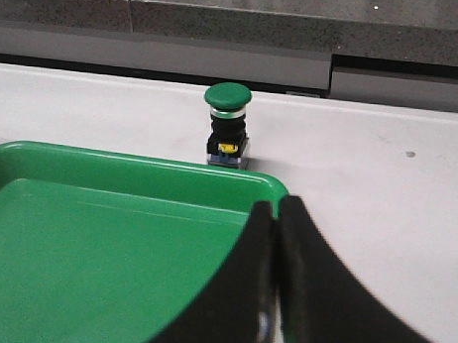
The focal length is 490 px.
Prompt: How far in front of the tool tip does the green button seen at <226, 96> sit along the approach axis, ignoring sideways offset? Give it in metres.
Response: 0.269 m

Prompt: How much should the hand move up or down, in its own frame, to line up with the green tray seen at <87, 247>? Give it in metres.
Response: down: 0.145 m

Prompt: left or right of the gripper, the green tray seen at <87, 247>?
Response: left

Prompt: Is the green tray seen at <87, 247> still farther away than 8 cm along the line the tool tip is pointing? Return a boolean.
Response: true

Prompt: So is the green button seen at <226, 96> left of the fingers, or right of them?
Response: left

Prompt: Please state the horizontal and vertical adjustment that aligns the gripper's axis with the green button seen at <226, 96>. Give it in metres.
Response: left: 0.042 m, then down: 0.062 m

